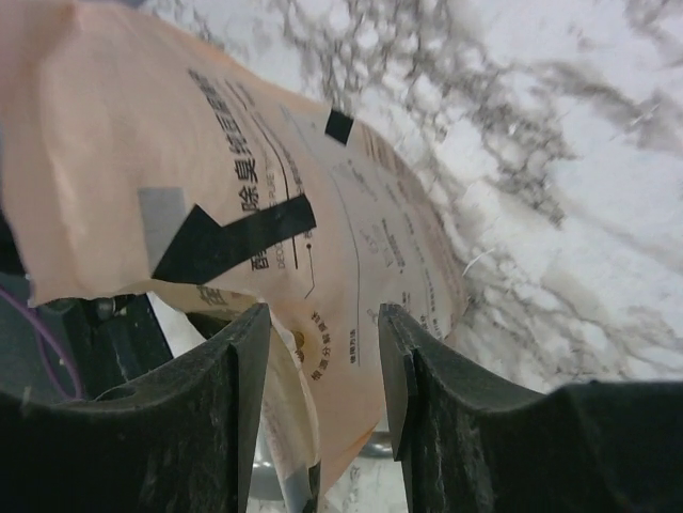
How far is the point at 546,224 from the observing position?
32.6cm

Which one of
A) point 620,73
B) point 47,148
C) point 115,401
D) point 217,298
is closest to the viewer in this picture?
point 115,401

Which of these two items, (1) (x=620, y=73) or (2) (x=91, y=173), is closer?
(2) (x=91, y=173)

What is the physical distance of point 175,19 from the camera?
20.48 inches

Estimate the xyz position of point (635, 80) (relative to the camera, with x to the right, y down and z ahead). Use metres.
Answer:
(0.222, -0.135, 0.316)

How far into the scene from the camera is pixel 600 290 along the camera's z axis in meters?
0.31

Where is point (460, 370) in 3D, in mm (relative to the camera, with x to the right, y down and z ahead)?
(24, 23, 85)

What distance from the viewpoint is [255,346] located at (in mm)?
119

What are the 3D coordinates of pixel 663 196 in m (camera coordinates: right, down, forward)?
(0.230, -0.045, 0.299)

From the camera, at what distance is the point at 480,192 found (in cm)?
34.8

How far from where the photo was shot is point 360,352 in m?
0.20

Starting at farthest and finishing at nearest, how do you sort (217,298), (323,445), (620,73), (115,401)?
(620,73)
(323,445)
(217,298)
(115,401)

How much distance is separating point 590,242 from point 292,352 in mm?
254

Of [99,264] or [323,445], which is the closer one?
[99,264]

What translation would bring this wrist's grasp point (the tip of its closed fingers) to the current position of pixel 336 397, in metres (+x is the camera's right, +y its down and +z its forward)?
(0.004, 0.045, 0.042)

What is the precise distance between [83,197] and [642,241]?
0.34 m

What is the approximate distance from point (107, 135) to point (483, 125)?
0.981ft

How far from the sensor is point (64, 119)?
0.455ft

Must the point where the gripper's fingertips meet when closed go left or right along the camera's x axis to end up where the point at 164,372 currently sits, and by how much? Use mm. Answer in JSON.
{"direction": "left", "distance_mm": 30}

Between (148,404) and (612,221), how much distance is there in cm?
34.0

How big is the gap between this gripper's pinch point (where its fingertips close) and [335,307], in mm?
47

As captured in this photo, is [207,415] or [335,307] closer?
[207,415]

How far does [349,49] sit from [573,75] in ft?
0.68

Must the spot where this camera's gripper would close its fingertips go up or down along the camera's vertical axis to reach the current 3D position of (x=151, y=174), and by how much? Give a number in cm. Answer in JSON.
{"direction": "up", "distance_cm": 4.9}

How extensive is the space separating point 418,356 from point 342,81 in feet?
1.23

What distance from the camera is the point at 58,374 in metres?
0.51

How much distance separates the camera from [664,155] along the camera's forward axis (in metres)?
0.30
